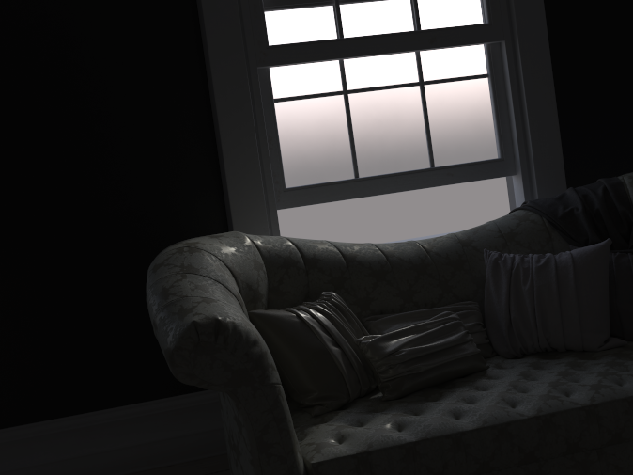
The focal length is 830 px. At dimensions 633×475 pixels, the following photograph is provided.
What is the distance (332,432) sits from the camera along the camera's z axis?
2.86 metres

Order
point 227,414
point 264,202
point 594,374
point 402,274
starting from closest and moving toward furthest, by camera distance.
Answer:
point 227,414 < point 594,374 < point 402,274 < point 264,202

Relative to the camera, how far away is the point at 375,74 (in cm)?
438

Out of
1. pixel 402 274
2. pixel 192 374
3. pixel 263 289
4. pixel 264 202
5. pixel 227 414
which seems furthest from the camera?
pixel 264 202

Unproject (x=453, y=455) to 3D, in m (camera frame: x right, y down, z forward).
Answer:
(0.44, 0.71, 2.78)

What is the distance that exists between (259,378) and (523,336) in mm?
1429

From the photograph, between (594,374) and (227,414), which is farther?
(594,374)

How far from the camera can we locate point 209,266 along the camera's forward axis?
3.07m

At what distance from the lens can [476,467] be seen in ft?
9.22

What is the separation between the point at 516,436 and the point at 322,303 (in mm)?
956

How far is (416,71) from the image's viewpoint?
445cm

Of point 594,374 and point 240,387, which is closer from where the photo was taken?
point 240,387

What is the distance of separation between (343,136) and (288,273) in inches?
42.5

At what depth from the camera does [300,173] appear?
4.29 meters

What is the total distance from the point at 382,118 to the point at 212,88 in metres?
0.93

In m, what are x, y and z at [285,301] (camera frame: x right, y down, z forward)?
(-0.13, 0.27, 3.52)

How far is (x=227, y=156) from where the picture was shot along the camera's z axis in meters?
4.07

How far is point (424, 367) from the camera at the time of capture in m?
3.19

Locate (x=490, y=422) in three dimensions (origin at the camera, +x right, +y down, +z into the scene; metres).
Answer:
(0.58, 0.62, 2.85)

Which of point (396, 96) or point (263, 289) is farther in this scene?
point (396, 96)

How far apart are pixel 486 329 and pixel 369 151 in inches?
46.7

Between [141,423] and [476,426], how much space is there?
1.92 m

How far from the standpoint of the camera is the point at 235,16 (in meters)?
4.06
